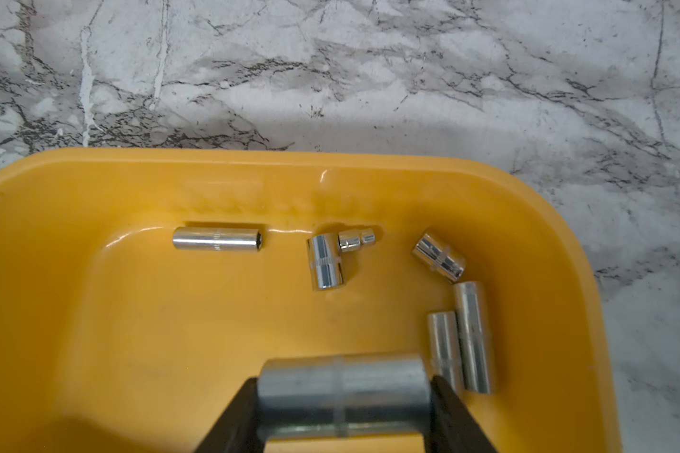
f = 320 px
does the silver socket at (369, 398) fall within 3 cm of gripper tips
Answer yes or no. yes
